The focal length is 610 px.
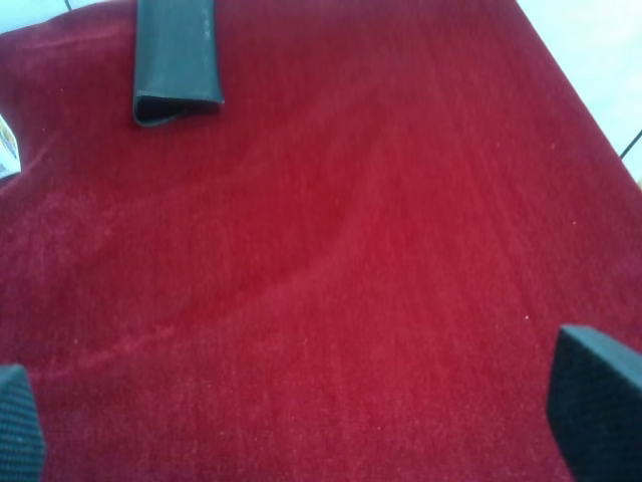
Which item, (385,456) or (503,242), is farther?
(503,242)

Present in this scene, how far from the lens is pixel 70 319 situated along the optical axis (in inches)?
15.91

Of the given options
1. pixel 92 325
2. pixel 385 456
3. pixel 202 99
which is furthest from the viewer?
pixel 202 99

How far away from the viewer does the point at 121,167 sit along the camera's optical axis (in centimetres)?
47.7

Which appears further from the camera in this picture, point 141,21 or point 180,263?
point 141,21

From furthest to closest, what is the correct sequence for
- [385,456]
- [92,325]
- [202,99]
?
1. [202,99]
2. [92,325]
3. [385,456]

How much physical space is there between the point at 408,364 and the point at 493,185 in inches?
6.14

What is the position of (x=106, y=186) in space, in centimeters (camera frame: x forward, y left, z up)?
(46.7, 16.6, 5.1)

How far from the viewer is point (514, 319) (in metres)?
0.389

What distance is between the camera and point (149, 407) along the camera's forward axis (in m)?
0.368

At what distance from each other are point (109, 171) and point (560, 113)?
353mm

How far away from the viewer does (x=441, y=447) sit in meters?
0.347

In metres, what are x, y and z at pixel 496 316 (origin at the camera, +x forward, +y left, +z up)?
(0.390, -0.107, -0.040)

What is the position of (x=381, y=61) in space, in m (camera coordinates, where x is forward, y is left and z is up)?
(0.531, -0.047, 0.165)

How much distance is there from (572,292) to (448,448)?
0.133 m

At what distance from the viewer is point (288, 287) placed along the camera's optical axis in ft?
1.342

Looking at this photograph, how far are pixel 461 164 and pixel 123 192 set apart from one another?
0.254 m

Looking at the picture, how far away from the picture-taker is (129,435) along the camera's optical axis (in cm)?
35.9

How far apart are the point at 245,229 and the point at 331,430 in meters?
0.157

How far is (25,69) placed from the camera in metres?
0.547

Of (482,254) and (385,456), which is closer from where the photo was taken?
(385,456)

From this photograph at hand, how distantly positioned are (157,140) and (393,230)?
205mm

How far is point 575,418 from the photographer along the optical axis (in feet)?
0.366
